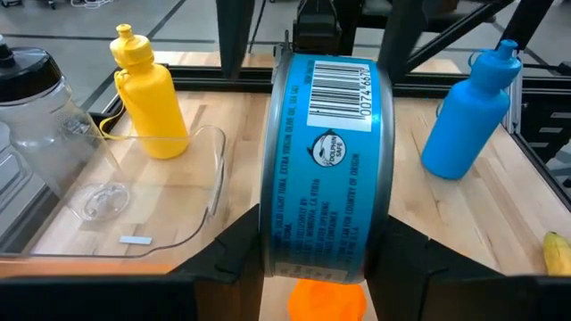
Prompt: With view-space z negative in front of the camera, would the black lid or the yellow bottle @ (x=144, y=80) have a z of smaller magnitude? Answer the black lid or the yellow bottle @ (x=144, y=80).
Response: the black lid

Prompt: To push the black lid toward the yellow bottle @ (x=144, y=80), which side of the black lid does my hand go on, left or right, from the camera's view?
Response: left

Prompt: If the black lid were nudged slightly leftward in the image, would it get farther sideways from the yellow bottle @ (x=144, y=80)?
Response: yes

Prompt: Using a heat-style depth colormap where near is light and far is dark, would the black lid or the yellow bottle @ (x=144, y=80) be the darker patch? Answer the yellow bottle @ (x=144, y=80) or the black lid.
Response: the yellow bottle

